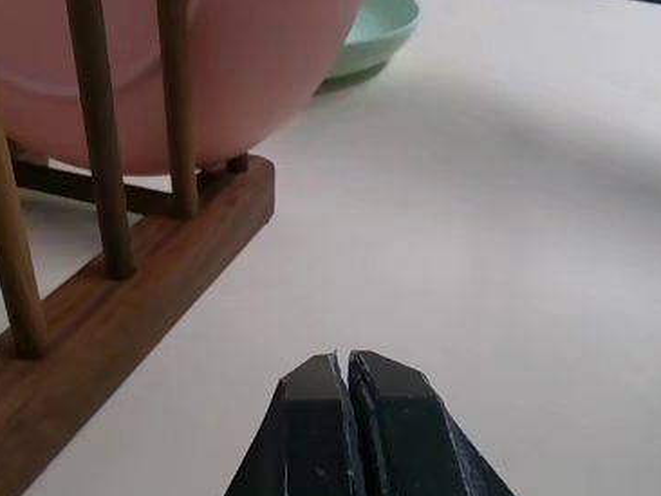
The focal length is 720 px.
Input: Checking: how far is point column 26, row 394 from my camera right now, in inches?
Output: 5.9 in.
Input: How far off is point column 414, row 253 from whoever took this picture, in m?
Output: 0.247 m.
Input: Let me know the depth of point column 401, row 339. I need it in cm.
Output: 20.6 cm.
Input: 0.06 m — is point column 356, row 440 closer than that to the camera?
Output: No.
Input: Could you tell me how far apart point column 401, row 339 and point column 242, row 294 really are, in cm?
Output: 5.0 cm.
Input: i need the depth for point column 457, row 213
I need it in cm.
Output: 27.3 cm.
